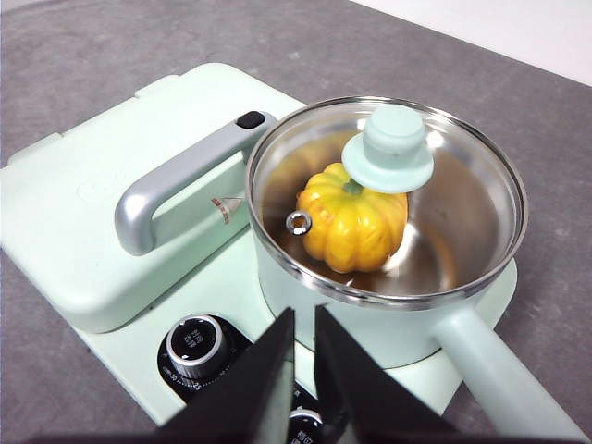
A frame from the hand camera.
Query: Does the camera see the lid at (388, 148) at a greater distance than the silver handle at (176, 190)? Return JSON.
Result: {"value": false}
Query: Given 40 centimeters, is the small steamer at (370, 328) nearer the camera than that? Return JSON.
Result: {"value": true}
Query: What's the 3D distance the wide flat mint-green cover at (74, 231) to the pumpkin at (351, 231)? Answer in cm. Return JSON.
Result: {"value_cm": 18.7}
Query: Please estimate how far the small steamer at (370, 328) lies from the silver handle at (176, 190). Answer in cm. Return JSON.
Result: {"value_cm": 14.5}
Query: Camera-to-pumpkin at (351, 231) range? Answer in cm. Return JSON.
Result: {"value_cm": 27.4}
